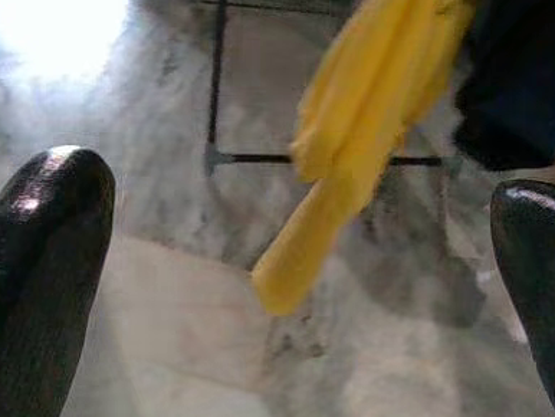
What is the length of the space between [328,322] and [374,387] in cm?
12.1

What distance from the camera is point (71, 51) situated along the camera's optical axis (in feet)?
4.36

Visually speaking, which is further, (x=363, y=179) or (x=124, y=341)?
(x=124, y=341)

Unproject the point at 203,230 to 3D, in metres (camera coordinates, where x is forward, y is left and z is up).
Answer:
(1.042, 0.131, -0.038)

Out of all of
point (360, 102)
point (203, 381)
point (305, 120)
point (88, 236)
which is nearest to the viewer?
point (88, 236)

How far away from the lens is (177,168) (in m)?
1.14

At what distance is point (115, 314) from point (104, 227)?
33.05 inches

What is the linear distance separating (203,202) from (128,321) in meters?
0.28

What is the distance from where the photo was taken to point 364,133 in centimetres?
48.1

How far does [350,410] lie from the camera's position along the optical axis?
2.877ft

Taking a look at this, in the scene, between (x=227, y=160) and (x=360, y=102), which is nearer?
(x=360, y=102)

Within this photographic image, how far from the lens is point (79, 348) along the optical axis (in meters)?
0.10

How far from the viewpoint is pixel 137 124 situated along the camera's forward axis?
1203 mm

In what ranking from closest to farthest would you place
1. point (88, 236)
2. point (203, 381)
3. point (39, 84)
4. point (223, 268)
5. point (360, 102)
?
point (88, 236) < point (360, 102) < point (203, 381) < point (223, 268) < point (39, 84)

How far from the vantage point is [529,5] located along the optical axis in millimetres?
497

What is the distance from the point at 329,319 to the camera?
97.4cm

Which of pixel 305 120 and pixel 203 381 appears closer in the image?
pixel 305 120

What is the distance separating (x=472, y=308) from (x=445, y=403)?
20.4cm

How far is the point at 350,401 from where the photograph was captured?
0.89 meters

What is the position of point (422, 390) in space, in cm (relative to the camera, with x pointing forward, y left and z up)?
(92.6, -22.0, -27.5)

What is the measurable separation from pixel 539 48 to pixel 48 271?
1.615ft

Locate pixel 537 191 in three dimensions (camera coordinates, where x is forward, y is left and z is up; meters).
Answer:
(0.090, -0.040, 0.003)

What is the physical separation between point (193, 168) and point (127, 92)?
272 mm
